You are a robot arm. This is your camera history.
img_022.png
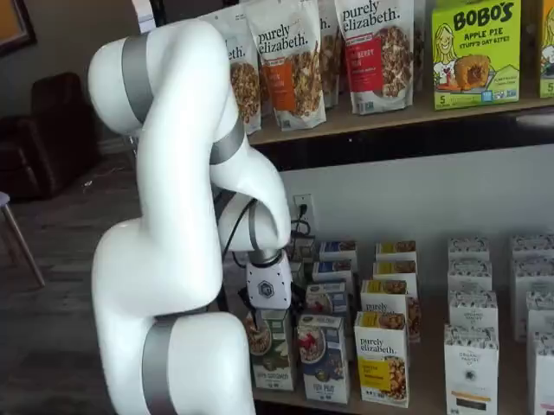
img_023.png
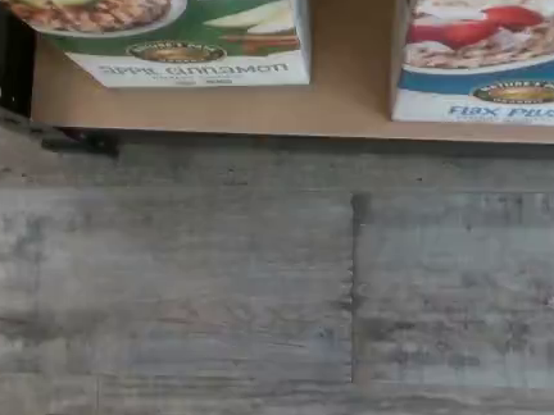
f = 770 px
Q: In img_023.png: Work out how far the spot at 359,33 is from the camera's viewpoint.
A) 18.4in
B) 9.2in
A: A
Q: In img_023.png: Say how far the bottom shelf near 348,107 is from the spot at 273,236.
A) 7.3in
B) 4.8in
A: B
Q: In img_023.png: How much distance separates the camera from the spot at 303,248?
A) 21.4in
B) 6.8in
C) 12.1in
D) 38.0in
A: A
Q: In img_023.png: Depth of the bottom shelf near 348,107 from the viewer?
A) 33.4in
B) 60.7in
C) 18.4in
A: C
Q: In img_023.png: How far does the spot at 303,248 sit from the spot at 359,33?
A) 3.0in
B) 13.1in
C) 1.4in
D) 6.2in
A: D
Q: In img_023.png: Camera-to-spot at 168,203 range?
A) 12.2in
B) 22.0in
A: B
